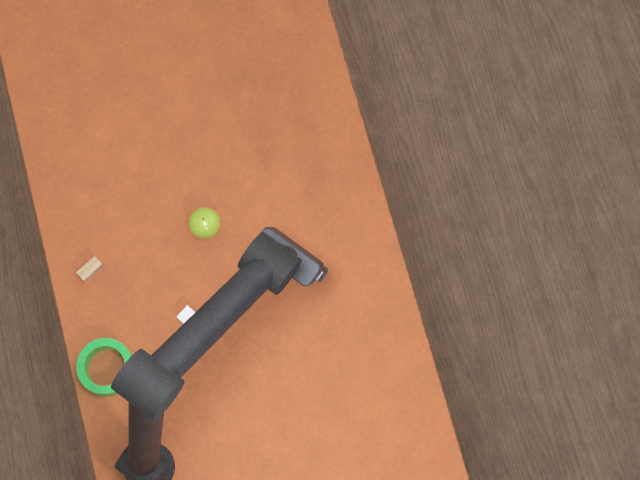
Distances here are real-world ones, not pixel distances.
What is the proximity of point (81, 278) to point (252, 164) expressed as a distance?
40.7cm

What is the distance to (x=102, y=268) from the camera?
2365 millimetres

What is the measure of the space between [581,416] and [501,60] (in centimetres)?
97.8

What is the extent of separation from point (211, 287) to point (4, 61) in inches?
25.18

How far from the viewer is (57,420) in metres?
3.031

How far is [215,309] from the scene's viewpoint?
1.813 meters

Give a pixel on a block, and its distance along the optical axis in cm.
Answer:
(90, 269), 234.0 cm

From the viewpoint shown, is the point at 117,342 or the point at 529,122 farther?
the point at 529,122

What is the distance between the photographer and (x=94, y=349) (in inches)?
89.97

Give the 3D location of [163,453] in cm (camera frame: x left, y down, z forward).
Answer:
(29.3, 39.9, 225.1)

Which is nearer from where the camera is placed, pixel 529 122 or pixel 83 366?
pixel 83 366

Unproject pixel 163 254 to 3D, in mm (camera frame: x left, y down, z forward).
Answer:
(309, 29, 2376)

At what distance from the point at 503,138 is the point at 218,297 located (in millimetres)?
1577

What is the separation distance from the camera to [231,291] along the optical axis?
1844 millimetres

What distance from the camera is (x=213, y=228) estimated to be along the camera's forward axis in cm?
234.2

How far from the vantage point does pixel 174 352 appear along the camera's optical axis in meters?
1.742

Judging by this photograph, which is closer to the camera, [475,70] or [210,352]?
[210,352]

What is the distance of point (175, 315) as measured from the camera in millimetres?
2348
